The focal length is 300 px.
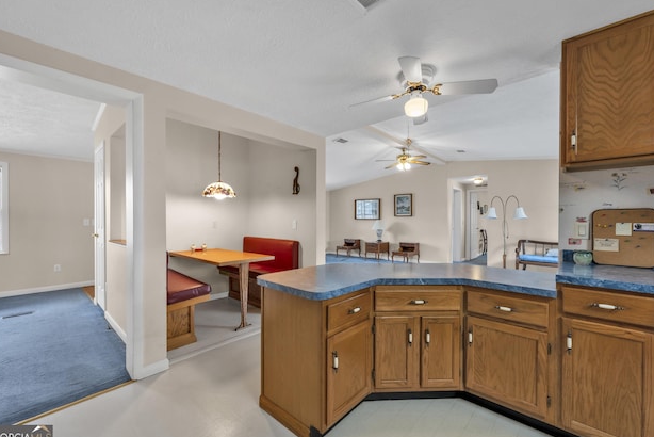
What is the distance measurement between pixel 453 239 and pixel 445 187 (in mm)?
1506

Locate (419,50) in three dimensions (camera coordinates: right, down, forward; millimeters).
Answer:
(614, -1115, 1978)

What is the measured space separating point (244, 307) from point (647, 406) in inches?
125

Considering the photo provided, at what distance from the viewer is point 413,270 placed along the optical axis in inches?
87.1

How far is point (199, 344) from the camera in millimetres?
2932

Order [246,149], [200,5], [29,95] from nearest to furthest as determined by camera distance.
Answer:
[200,5] < [29,95] < [246,149]

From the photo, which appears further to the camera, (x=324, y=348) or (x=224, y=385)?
(x=224, y=385)

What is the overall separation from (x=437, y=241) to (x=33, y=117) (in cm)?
807

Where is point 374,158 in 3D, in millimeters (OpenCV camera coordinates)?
(1101, -1391, 6871)

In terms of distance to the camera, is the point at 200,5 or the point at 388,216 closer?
the point at 200,5

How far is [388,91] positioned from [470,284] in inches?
67.8

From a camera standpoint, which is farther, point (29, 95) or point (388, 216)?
point (388, 216)

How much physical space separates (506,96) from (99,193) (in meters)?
5.13

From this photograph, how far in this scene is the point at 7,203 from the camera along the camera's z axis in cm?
456

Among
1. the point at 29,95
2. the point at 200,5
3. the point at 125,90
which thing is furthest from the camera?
the point at 29,95

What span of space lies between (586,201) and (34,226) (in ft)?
23.3

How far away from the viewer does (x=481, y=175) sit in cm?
735

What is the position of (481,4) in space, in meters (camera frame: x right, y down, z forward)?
(0.81, -1.12, 1.56)

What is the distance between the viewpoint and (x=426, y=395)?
6.80 feet

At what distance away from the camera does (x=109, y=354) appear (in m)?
2.71

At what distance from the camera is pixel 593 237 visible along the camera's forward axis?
6.59 ft

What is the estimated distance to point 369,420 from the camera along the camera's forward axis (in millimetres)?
1843

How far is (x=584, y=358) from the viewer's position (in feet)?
5.14
